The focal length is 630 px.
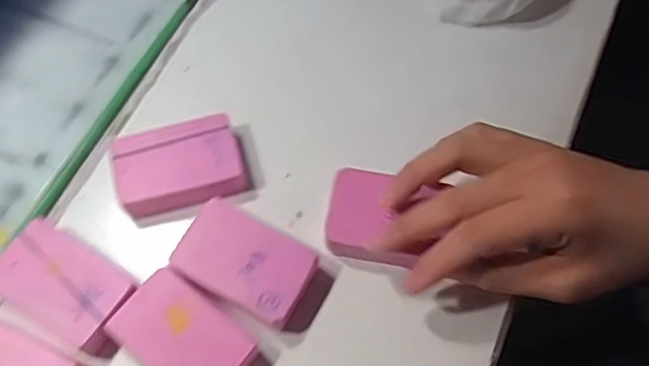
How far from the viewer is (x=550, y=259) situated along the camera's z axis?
0.966ft

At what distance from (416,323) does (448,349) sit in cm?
2.2

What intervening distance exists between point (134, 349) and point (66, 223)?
9.7 cm

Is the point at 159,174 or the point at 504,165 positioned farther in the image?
the point at 159,174

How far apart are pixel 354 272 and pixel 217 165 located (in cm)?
10.0

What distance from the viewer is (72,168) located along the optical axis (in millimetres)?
377

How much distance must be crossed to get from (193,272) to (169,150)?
77 millimetres

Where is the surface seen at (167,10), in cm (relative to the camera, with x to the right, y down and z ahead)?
(-10.5, -11.5, 42.8)

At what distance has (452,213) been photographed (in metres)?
0.301

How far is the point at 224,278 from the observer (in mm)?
327

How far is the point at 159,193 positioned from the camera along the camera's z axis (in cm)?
35.2

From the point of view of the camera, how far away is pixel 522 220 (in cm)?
28.0

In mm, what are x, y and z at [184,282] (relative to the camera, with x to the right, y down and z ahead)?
(-73, 52, 328)

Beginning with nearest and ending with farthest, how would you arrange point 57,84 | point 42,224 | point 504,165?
point 504,165 → point 42,224 → point 57,84

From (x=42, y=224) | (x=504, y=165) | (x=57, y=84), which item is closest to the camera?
(x=504, y=165)

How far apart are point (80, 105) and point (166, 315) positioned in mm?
152

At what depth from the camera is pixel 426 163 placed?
12.44 inches

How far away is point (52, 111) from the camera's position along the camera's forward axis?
0.389m

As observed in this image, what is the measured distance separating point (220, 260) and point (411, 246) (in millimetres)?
101

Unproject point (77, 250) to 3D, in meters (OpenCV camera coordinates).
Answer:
(-0.134, 0.037, 0.342)

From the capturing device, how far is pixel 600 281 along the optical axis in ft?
0.949

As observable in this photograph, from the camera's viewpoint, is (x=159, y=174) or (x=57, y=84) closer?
(x=159, y=174)

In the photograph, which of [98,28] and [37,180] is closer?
[37,180]
